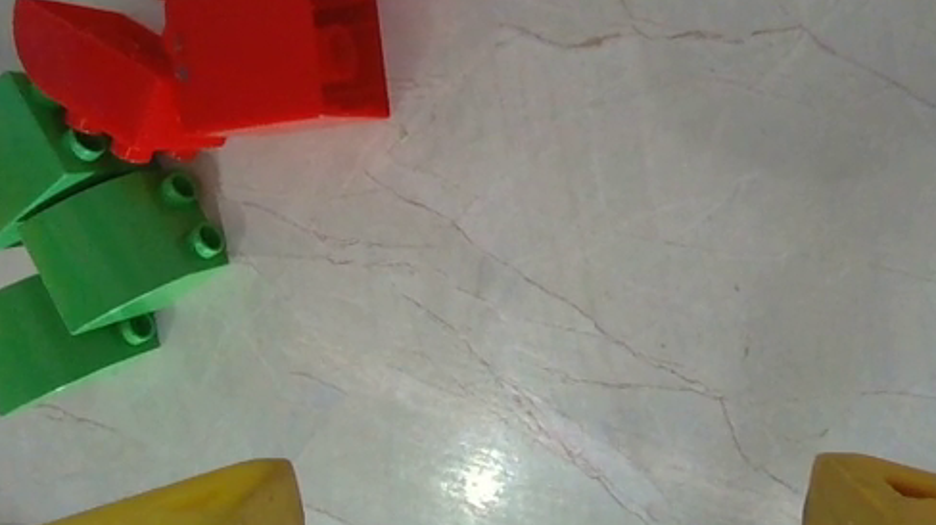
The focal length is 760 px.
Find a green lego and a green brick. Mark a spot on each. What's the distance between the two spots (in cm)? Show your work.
Green lego: at (25, 355), depth ≈ 20.0 cm
Green brick: at (8, 156), depth ≈ 19.0 cm
Gap across the image ≈ 5.3 cm
Depth gap = 20.0 − 19.0 = 1.0 cm
Total distance = √(gap across the image² + depth gap²) = √(5.3² + 1.0²) = 5.4 cm
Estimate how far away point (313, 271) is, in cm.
20.5
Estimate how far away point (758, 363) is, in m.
0.174
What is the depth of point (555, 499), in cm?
19.2
